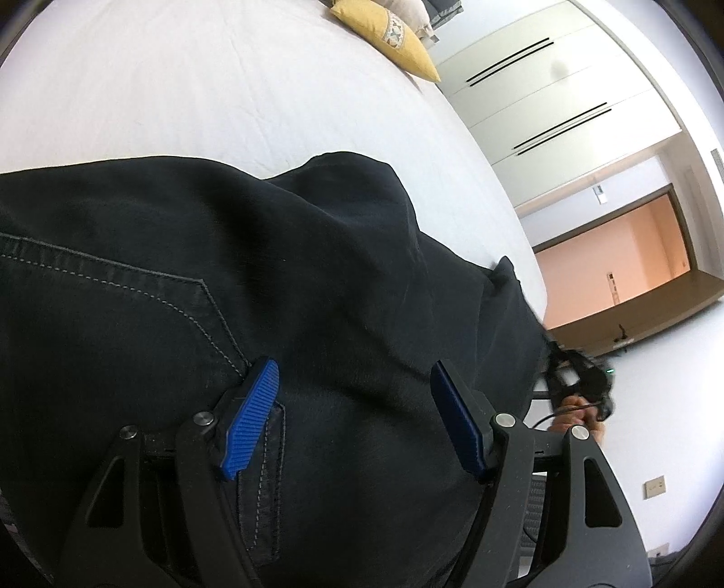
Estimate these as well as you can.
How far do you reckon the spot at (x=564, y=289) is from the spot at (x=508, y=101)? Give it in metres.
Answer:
1.942
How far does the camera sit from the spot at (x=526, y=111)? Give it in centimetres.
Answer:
162.4
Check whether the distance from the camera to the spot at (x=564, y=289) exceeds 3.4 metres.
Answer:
nope
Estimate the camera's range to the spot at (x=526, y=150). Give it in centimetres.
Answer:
176.3
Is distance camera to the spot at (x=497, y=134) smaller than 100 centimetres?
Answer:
nope
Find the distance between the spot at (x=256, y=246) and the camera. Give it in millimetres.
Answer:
121
